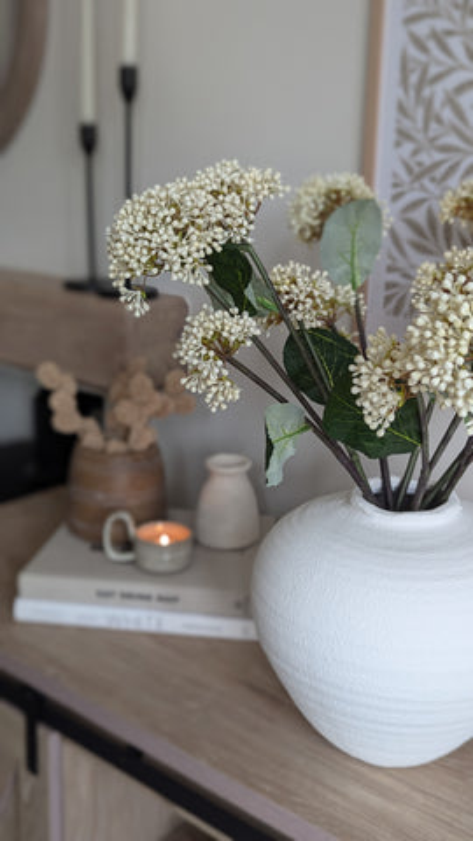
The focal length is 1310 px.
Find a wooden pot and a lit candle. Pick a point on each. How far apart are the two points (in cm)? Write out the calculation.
Wooden pot: pixel (114, 489), depth: about 154.7 cm
Lit candle: pixel (163, 545), depth: about 146.1 cm
Offset in the image plane: about 8.6 cm
Depth offset = 154.7 - 146.1 = 8.6 cm
Distance = sqrt(offset in the image plane^2 + depth offset^2) = sqrt(8.6^2 + 8.6^2) = 12.2 cm
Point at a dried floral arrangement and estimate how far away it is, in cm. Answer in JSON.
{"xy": [118, 407], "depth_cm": 153.9}
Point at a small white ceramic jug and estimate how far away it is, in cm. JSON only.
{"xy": [226, 503], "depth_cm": 150.1}
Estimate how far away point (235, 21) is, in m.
1.45
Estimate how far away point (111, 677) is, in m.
1.36
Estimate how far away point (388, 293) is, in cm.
136.7
